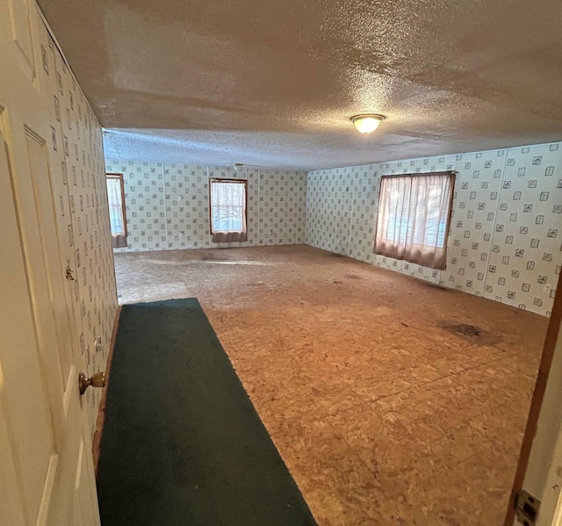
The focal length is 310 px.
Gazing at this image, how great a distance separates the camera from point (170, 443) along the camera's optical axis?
5.91 ft

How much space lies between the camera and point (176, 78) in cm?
193

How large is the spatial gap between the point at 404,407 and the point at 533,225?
321cm

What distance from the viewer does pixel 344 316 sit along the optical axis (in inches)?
146

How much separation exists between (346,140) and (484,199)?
2.22m

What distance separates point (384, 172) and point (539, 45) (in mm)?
4801

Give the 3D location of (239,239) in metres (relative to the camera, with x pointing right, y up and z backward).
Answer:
(-1.11, 0.63, -8.21)

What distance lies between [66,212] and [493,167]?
494cm

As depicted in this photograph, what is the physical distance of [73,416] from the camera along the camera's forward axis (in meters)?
0.81

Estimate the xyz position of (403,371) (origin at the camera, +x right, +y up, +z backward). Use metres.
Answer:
(1.02, -0.91, -2.55)

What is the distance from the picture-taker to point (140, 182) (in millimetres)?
7078

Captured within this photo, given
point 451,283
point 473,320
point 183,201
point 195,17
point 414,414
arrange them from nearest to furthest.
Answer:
point 195,17 < point 414,414 < point 473,320 < point 451,283 < point 183,201

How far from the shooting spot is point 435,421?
2.00 m

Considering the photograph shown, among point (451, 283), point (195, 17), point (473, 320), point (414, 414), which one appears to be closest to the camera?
point (195, 17)

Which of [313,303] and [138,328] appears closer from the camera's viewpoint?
[138,328]

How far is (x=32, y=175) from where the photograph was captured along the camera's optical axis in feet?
2.06

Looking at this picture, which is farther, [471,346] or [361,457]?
[471,346]

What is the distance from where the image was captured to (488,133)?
3.26 meters

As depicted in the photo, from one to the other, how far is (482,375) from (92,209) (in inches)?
133

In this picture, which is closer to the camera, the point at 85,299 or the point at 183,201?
the point at 85,299

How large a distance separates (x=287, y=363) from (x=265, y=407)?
565mm

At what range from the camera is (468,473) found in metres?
1.64

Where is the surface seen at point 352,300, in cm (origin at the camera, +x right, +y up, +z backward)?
(99, -52, -427)
